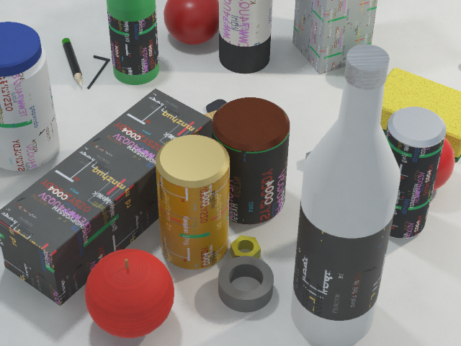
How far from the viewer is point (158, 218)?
3.230 ft

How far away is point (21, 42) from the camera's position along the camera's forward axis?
3.117 feet

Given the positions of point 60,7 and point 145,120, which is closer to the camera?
point 145,120

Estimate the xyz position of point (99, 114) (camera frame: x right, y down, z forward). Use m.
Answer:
(-0.145, -0.065, 1.093)

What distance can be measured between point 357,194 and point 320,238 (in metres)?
0.062

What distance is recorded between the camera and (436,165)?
35.64 inches

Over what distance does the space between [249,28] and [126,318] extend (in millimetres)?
399

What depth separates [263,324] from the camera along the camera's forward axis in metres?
0.898

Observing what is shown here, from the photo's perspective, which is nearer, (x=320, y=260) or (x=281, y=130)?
(x=320, y=260)

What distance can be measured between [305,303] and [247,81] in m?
0.356

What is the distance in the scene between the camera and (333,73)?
3.758 ft

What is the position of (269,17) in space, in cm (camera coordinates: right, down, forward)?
(4.4, -17.4, 110.7)

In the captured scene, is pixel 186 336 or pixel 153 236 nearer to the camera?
pixel 186 336

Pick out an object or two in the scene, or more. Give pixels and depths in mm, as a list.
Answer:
- nut [245,244]: 956 mm
- can [416,165]: 892 mm

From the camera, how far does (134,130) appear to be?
966 mm

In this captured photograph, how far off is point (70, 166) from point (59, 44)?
0.293 meters

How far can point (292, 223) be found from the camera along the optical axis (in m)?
0.984

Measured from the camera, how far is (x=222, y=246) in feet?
3.063
